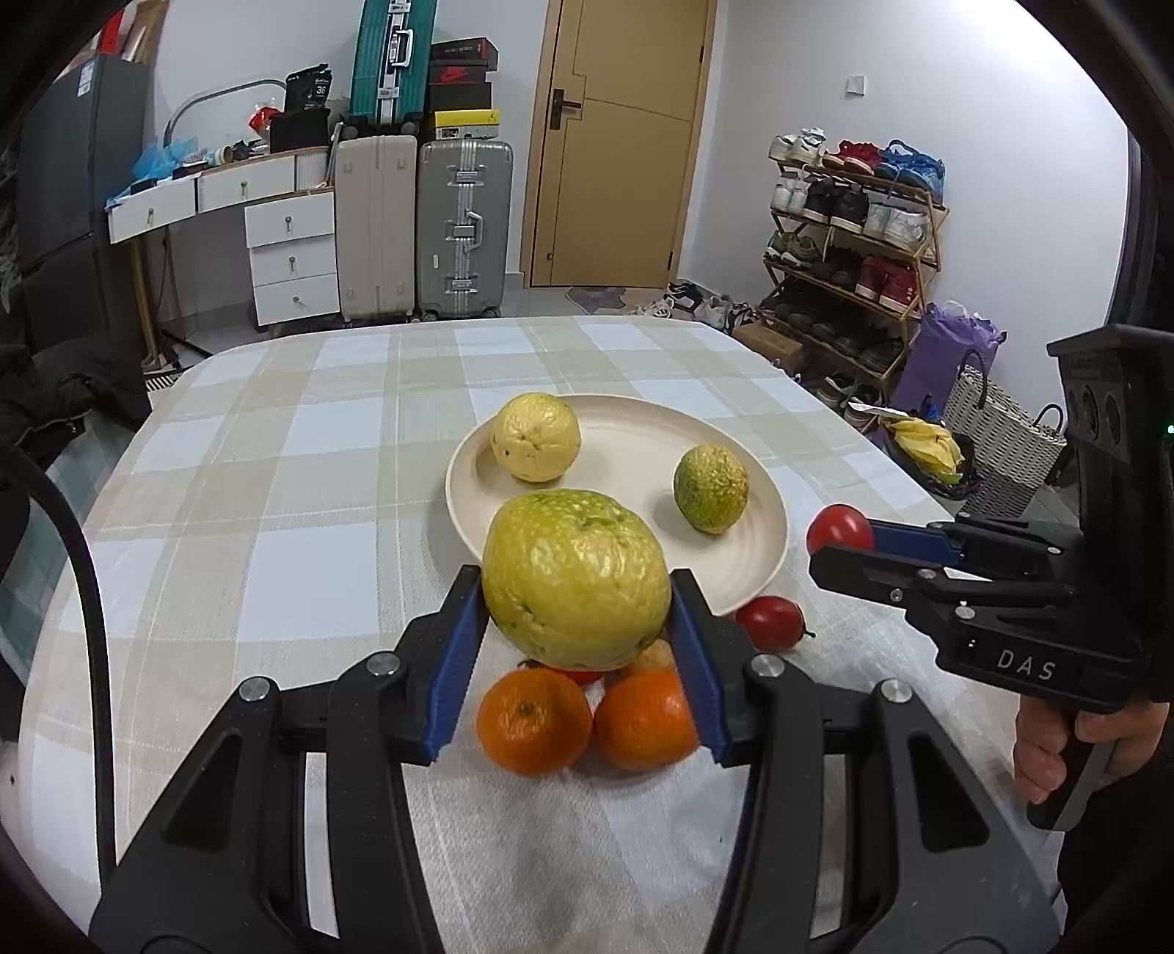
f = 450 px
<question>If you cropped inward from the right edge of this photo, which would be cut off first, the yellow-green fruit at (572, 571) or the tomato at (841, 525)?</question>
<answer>the tomato</answer>
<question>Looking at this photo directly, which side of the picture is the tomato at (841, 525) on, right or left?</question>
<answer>right</answer>
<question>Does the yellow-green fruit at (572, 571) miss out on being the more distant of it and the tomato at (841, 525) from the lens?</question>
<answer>yes</answer>
